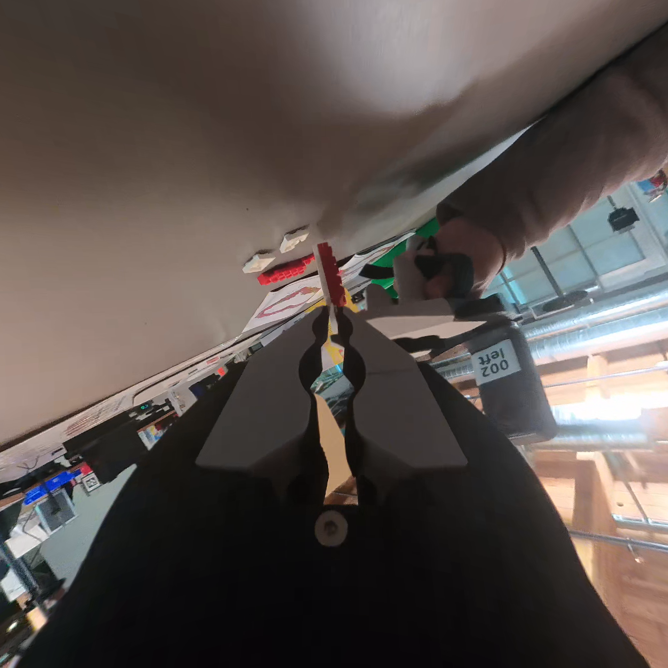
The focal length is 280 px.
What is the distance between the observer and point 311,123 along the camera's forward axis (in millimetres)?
94

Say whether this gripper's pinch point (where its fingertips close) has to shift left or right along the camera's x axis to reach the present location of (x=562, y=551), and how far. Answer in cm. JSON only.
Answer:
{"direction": "right", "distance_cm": 4.1}

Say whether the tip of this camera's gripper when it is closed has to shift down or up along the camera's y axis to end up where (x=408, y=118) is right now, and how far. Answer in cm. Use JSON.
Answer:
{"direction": "up", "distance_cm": 8.2}

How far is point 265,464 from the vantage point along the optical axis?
0.065m

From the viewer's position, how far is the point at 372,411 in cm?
7.8

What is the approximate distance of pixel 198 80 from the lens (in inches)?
2.45

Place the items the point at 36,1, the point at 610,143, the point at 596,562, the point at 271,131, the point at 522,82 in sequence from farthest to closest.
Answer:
the point at 596,562, the point at 610,143, the point at 522,82, the point at 271,131, the point at 36,1

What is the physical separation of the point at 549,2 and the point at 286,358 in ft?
0.529

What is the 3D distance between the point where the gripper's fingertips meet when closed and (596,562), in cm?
293.2

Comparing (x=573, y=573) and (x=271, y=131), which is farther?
(x=271, y=131)

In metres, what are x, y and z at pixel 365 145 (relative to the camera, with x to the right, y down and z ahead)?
(0.014, -0.084, 0.126)

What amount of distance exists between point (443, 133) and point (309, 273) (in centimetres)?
18.2

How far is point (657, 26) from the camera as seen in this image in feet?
0.614

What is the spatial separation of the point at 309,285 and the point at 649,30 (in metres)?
0.320

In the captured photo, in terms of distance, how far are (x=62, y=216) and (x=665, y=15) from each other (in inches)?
13.38

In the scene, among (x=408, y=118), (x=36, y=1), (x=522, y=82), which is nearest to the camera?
(x=36, y=1)

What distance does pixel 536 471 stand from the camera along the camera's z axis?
125.23 inches

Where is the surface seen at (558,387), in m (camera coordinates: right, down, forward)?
(3.222, 0.771, 4.021)

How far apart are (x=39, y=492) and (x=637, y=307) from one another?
7.212 m

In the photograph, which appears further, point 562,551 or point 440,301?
point 440,301

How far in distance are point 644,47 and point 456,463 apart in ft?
1.042

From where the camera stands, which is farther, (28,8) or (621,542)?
(621,542)

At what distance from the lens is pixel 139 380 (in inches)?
13.12

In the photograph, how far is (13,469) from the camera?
3.785 ft

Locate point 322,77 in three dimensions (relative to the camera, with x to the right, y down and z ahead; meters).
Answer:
(-0.003, -0.073, 0.079)

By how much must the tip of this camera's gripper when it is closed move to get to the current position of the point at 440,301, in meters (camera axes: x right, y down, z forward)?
(0.065, -0.006, 0.017)

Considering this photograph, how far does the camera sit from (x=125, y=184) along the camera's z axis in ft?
0.251
